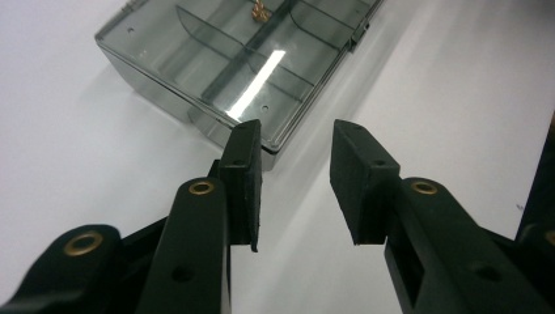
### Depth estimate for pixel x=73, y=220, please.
Roughly 0.17 meters

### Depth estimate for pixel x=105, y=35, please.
Roughly 0.16 meters

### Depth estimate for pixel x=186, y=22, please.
Roughly 0.21 meters

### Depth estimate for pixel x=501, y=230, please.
Roughly 0.19 meters

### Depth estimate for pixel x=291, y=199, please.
Roughly 0.19 meters

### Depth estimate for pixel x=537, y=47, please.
Roughly 0.25 meters

